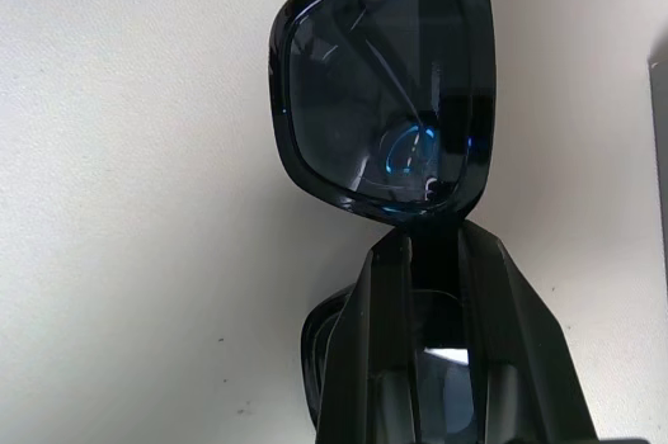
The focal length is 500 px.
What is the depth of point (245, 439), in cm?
13.7
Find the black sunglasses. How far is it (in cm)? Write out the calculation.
Location: (380, 103)
Edges: (271, 94), (495, 69)
Size in the image = √((495 − 271)² + (94 − 69)²) = 225 px
True size ≈ 5.4 cm
Depth = focal length × true size / size in the image = 500 × 5.4 / 225 = 12.0 cm
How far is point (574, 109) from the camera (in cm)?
15.5
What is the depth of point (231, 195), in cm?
13.5
